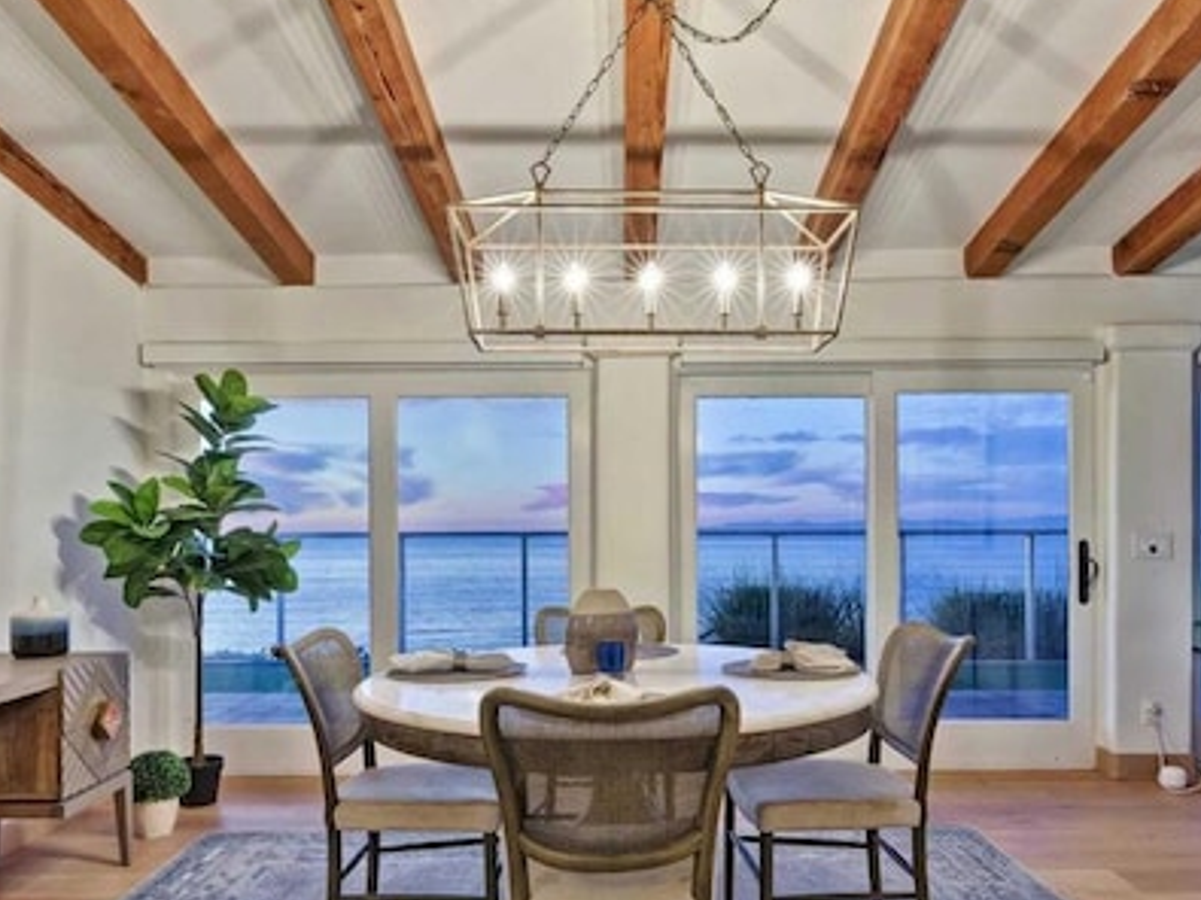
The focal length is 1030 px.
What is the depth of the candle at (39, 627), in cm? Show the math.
Edges: (8, 627), (70, 627)
Real size ≈ 20.3 cm
Apparent size = 70 - 8 = 62 px
Depth = focal length · real size / apparent size = 1030 · 20.3 / 62 = 337.2 cm
